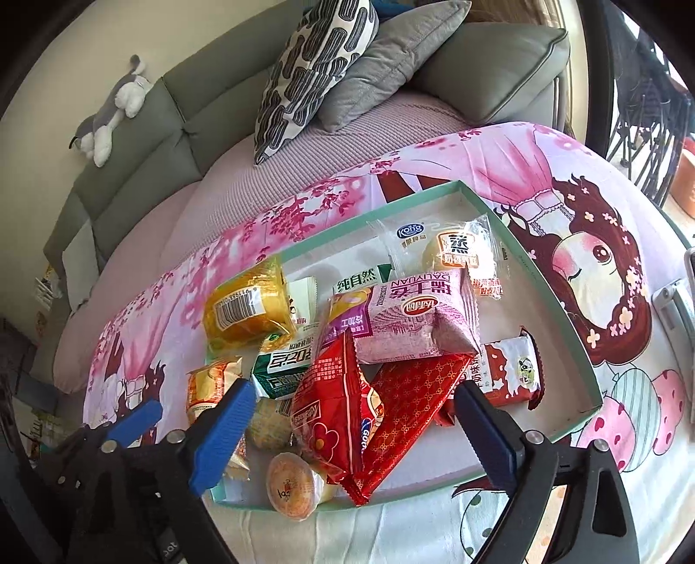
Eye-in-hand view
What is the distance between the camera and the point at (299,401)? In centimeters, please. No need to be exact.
14cm

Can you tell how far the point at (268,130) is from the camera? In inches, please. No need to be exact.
17in

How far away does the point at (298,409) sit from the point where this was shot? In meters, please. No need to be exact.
0.13m

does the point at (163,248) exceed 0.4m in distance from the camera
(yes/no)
yes

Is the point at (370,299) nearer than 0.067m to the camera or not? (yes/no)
no

